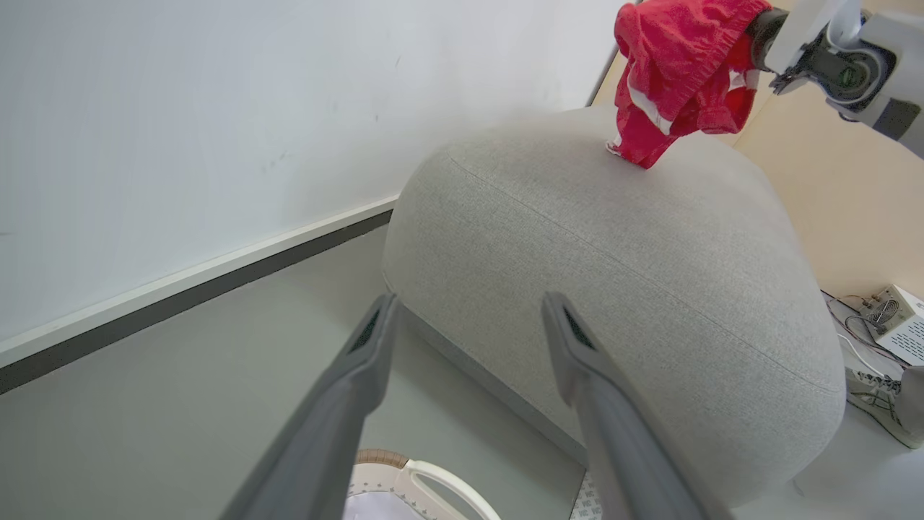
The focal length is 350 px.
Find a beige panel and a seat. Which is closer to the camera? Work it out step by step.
Beige panel: at (852, 202), depth ~ 116.5 cm
Seat: at (613, 289), depth ~ 35.9 cm
Comparison: 35.9 < 116.5
Closer: seat
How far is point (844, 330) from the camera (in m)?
1.13
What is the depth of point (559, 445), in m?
0.48
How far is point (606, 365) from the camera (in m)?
0.08
